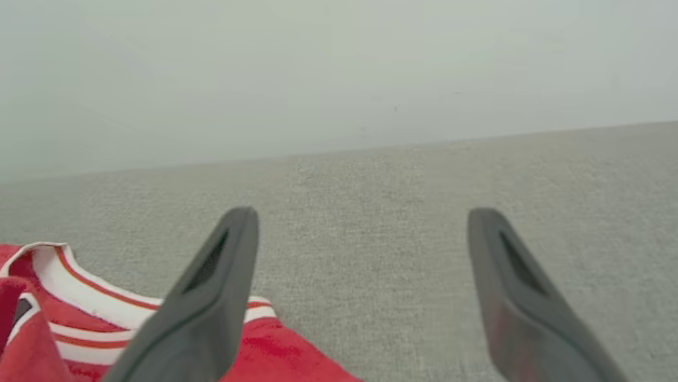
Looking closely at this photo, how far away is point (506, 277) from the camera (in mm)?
86

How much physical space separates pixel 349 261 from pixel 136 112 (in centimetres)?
41.2

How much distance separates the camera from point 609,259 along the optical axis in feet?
0.851

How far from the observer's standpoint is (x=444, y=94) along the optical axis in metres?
0.564

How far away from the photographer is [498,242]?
94 millimetres

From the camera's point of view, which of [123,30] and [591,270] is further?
[123,30]

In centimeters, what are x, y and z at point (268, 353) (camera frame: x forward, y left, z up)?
(21.2, 2.8, -6.5)

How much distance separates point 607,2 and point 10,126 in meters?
0.662

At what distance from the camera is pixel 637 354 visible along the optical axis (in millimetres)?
209

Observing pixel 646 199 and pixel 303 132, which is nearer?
pixel 646 199

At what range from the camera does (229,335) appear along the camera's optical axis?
0.087 m

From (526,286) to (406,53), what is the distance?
488 mm

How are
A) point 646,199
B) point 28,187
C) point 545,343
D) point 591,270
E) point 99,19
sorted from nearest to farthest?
point 545,343
point 591,270
point 646,199
point 28,187
point 99,19

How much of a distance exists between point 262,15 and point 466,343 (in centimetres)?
41.6

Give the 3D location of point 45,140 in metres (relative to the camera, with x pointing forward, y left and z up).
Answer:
(0.622, 0.343, 0.059)

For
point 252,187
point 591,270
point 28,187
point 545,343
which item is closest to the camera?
point 545,343

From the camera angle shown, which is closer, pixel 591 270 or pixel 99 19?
pixel 591 270

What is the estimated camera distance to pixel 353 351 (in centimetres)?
22.7

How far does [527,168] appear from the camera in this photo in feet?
1.159

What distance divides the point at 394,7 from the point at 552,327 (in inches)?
19.32

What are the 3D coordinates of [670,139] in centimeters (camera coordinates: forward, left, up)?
(37.1, -23.9, 3.7)

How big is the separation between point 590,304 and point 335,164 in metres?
0.213

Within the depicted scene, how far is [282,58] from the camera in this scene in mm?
556
